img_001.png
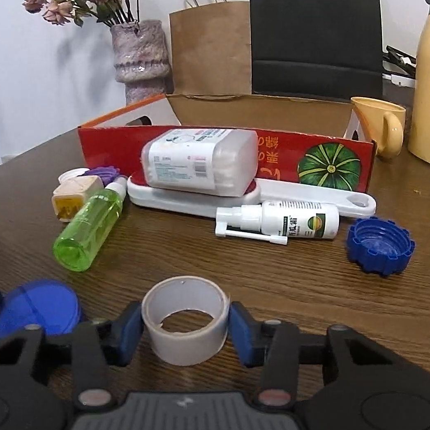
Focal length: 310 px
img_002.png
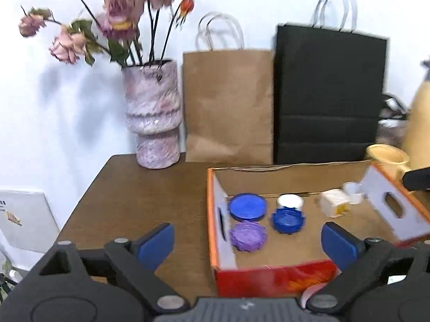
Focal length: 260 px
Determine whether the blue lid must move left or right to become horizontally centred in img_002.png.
left
